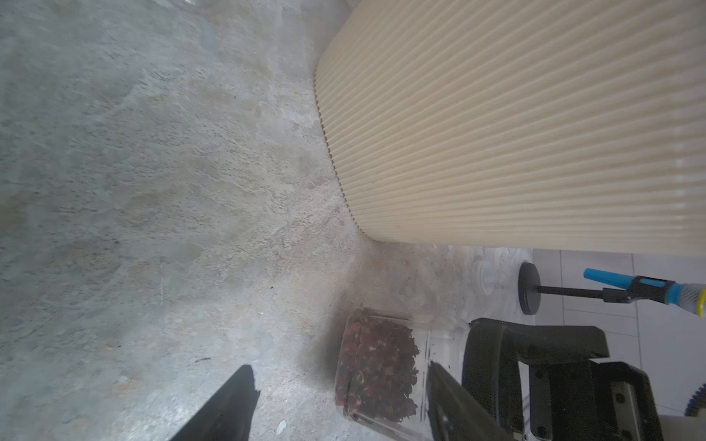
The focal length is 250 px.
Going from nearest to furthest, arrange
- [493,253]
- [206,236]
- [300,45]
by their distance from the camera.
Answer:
1. [206,236]
2. [300,45]
3. [493,253]

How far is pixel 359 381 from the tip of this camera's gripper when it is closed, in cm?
9.8

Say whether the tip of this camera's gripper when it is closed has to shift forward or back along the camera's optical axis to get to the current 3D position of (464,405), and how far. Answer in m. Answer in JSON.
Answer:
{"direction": "back", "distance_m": 0.025}

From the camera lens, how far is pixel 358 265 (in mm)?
249

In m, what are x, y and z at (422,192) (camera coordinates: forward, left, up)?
(0.178, -0.057, 0.026)

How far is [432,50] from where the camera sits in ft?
0.464

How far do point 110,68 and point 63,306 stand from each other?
123mm

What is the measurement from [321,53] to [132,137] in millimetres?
176

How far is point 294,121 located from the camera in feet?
0.698

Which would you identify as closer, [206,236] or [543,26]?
[543,26]

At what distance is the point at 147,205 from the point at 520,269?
670 mm

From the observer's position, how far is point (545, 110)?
11.5cm

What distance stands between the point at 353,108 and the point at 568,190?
0.149 metres

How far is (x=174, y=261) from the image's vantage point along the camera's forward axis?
153 millimetres

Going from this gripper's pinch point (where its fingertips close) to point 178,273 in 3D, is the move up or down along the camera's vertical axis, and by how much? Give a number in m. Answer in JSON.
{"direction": "up", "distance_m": 0.026}

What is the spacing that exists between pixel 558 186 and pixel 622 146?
0.025 meters

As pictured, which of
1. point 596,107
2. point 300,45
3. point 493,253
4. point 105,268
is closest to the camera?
point 596,107

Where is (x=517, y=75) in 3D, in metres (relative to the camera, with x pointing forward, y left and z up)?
(0.117, -0.083, 0.070)

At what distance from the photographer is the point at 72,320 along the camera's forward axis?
0.125 meters

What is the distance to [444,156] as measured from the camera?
155 mm

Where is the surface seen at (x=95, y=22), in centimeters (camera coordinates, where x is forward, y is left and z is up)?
(13.8, 13.7, 10.9)

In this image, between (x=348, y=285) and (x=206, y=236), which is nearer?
(x=206, y=236)

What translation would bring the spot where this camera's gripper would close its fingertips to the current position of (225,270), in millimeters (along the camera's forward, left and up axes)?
(76, 81, 25)

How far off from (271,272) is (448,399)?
0.483ft

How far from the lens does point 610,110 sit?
3.99 inches

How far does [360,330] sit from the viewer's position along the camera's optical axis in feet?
0.631

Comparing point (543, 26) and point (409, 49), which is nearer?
point (543, 26)
